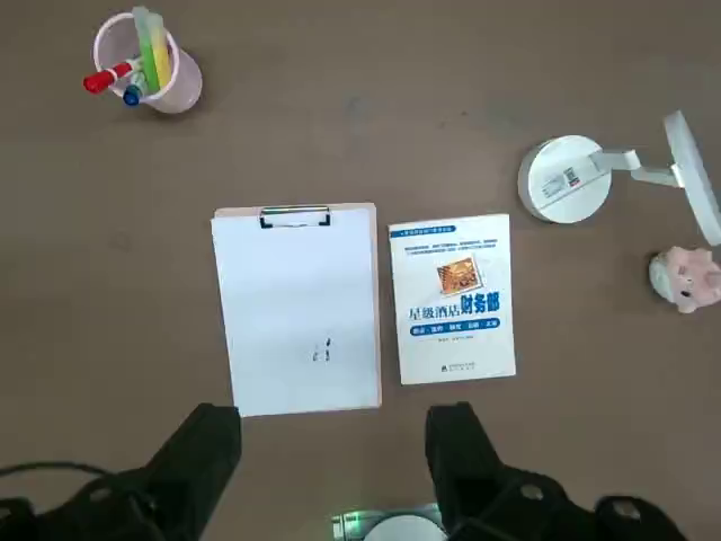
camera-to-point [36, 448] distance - 651 mm
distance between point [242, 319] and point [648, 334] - 621 mm
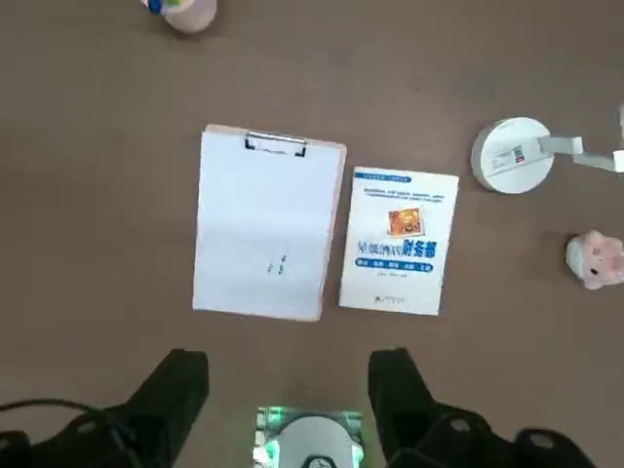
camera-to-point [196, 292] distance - 652 mm
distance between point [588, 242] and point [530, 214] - 94 mm
